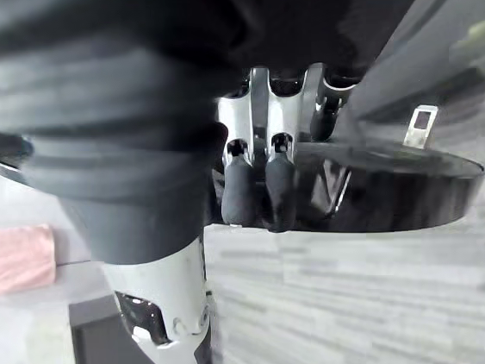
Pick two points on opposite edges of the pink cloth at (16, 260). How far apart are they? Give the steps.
True span ~ 27.5 cm
Edges: (14, 229), (18, 290)
Apparent span = sqrt((18 - 14)**2 + (290 - 229)**2) = 61 px
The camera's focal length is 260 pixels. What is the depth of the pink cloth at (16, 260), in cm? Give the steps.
Distance from the camera = focal length * true span / apparent span = 260 * 27.5 / 61 = 117.2 cm
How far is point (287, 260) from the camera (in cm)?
88.0
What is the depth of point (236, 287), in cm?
118.4
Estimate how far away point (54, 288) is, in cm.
127.7
